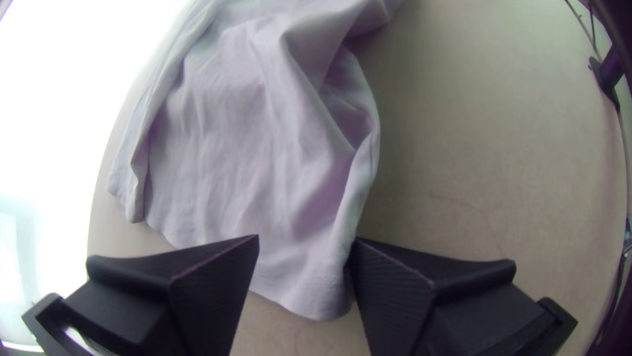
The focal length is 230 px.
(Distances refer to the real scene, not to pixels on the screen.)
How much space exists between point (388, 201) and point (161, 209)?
7.84 inches

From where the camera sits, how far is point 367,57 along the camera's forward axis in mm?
137

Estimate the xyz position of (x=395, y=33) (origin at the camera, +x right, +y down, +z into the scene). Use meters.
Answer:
(0.072, -0.111, 0.132)

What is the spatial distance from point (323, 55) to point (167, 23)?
0.49 m

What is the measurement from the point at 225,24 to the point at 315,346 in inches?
12.34

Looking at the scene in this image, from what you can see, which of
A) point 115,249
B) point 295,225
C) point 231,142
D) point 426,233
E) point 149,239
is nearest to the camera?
point 426,233

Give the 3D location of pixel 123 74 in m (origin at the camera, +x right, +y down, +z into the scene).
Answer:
(-0.483, -0.296, 0.427)

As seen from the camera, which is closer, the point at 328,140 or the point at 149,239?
the point at 328,140

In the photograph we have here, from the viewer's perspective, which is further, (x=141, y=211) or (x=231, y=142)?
(x=141, y=211)

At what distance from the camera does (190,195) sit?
0.18 metres

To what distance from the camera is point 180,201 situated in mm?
181

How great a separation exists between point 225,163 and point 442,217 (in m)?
0.15

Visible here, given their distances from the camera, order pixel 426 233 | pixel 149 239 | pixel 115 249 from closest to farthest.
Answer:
pixel 426 233, pixel 149 239, pixel 115 249

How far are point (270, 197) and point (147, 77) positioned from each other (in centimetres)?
35.1

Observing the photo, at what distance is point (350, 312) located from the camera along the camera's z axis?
0.11 metres

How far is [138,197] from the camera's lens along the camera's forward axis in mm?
197

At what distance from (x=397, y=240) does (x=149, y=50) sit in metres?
0.55

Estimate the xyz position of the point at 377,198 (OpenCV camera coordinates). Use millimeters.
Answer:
(42, 8, 117)

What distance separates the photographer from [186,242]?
6.58 inches

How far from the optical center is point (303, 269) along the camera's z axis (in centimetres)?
11.6

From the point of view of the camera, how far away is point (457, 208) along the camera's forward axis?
0.321 feet

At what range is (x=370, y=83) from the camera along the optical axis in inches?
5.22
